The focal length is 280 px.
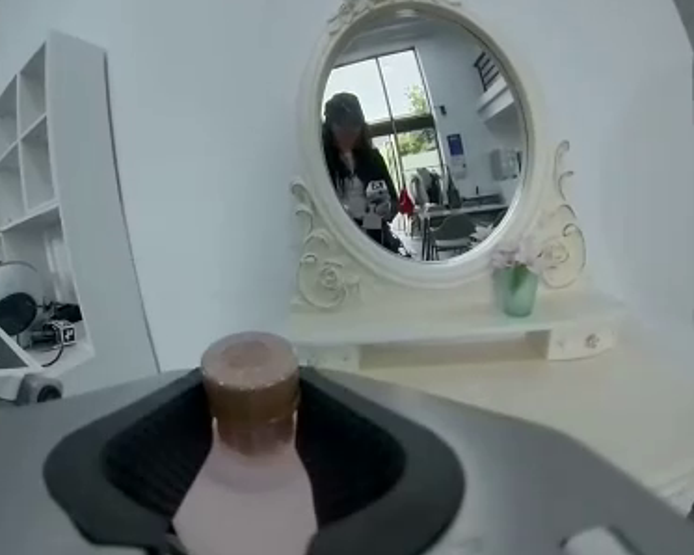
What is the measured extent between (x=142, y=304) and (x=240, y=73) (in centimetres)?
86.9

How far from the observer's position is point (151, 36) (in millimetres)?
557

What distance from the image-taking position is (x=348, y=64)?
1.764 feet

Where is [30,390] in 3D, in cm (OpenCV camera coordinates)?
(-16.1, 7.3, 8.8)

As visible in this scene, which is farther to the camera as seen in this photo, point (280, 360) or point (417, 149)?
point (417, 149)

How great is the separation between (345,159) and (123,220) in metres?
0.803

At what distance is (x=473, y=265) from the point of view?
60.8 centimetres

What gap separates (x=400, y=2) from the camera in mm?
451

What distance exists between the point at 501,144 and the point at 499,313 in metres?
0.346

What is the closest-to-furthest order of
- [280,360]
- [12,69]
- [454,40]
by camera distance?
[280,360], [454,40], [12,69]

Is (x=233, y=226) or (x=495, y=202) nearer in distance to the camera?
(x=495, y=202)

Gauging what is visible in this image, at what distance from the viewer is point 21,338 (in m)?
0.552

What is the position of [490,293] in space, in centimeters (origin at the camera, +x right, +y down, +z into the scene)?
(30.8, 3.9, 62.0)

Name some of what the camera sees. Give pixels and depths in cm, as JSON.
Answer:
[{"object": "brown cap", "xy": [248, 380], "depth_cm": 9.1}]

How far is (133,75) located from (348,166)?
0.825 m

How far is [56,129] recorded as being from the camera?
47.1cm

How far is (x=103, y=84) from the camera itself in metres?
0.608

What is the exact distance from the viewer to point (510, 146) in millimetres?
563
